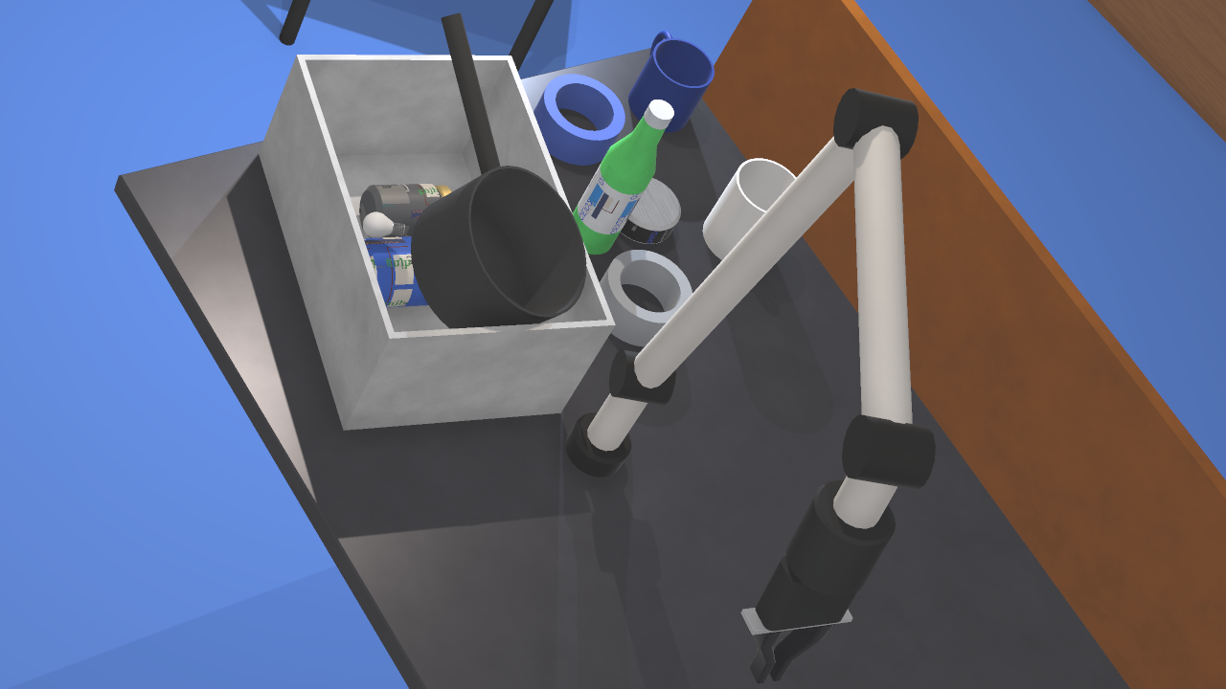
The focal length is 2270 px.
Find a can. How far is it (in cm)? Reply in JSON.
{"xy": [653, 214], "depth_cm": 273.1}
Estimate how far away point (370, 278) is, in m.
2.333
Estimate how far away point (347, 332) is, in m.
2.396
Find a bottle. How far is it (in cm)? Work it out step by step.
Pixel: (621, 180)
Edges: (602, 162), (646, 188)
Size in pixels = √((646 - 602)² + (188 - 162)²) = 51 px
Physical size ≈ 5.8 cm
Distance from the camera = focal length · physical size / size in pixels = 2270 · 5.8 / 51 = 258.2 cm
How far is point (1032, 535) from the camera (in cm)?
288.4
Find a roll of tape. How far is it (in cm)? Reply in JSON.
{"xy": [586, 103], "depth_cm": 282.4}
